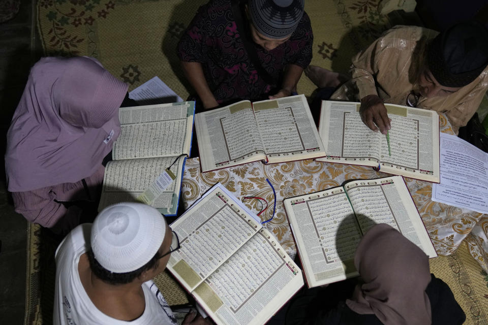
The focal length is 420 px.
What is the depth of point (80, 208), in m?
1.494
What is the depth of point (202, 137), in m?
1.378
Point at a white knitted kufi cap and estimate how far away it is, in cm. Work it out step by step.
Location: (127, 236)
Edge pixels: (95, 257), (160, 214)
Apparent size = sqrt((160 - 95)^2 + (257 - 214)^2) = 78 px
Actual size ≈ 18.6 cm
Depth = focal length * actual size / apparent size = 420 * 18.6 / 78 = 100.2 cm
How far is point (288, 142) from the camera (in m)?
1.362
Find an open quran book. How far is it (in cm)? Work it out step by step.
Location: (348, 223)
Edge pixels: (295, 241), (413, 202)
Apparent size = sqrt((413 - 295)^2 + (241 - 202)^2) = 124 px
Actual size ≈ 37.5 cm
Depth = focal length * actual size / apparent size = 420 * 37.5 / 124 = 127.0 cm
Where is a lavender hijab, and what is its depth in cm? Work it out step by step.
Location: (63, 123)
Edge pixels: (21, 191), (98, 63)
Apparent size = sqrt((98 - 21)^2 + (191 - 63)^2) = 149 px
Actual size ≈ 45.7 cm
Depth = focal length * actual size / apparent size = 420 * 45.7 / 149 = 128.8 cm
